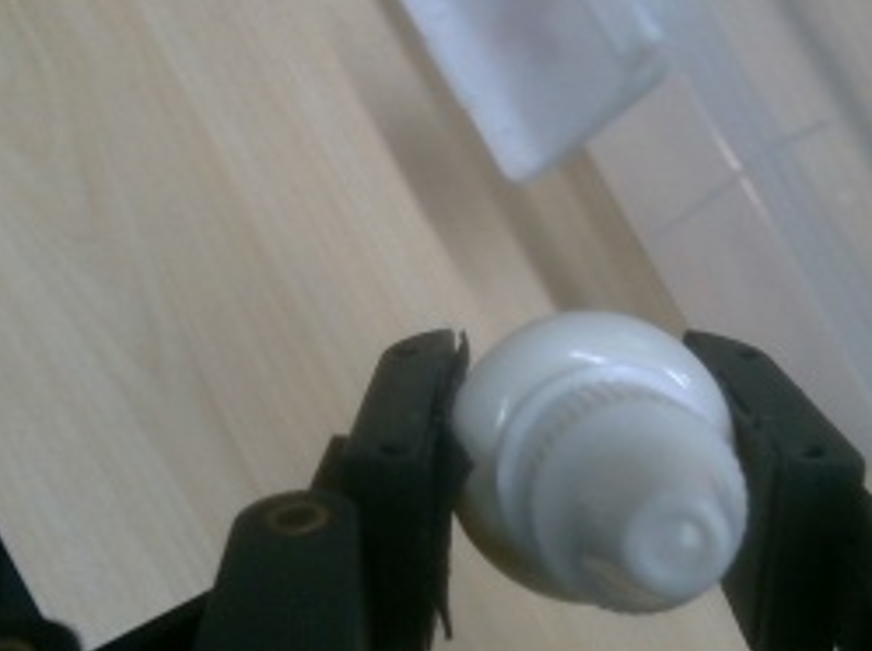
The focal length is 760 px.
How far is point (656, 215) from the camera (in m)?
0.251
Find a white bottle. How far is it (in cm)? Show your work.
Position in the image: (590, 446)
Edge pixels: (471, 473), (732, 453)
Span in the image = sqrt((732 - 471)^2 + (473 - 453)^2) = 262 px
Real span: about 2.7 cm
Distance from the camera = focal length * real span / span in the image = 760 * 2.7 / 262 = 7.8 cm
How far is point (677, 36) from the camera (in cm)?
15.2
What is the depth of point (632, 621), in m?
0.241
